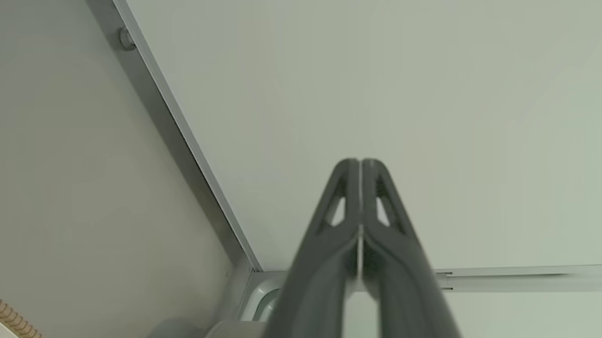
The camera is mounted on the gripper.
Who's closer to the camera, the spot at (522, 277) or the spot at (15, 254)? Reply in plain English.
I'd say the spot at (15, 254).

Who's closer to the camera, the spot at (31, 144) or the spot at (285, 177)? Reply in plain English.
I'd say the spot at (31, 144).

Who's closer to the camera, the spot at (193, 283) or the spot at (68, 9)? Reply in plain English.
I'd say the spot at (68, 9).

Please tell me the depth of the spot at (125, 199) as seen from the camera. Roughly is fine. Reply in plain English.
It's roughly 0.70m from the lens.

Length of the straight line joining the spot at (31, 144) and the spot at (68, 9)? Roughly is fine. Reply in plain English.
That's roughly 0.21m.

